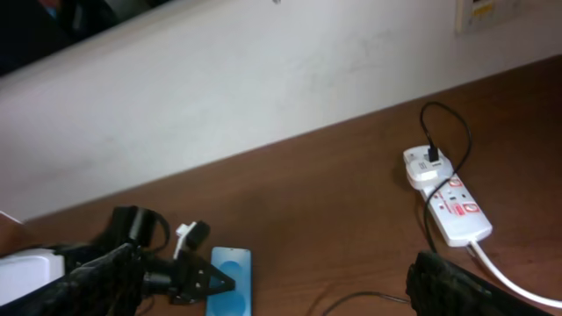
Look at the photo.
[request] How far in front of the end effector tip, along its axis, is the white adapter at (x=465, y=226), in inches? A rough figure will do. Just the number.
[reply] 11
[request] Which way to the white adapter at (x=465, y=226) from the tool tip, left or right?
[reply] right
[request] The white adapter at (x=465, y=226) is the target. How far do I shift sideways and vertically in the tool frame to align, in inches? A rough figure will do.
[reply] 11 to the right, then 8 down
